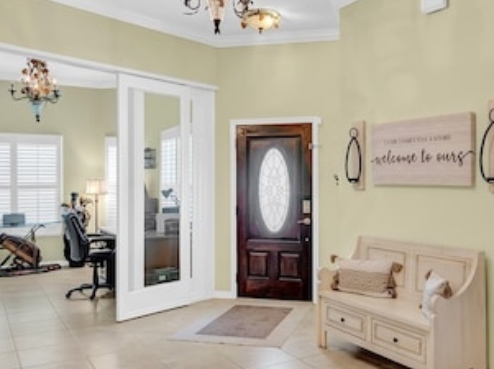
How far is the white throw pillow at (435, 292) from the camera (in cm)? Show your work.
Endpoints: (431, 270), (431, 317)
Actual span ~ 31.3 cm
Span in the image = 317 - 270 = 47 px
Focal length ~ 520 px
Depth = focal length * actual span / span in the image = 520 * 31.3 / 47 = 346.3 cm
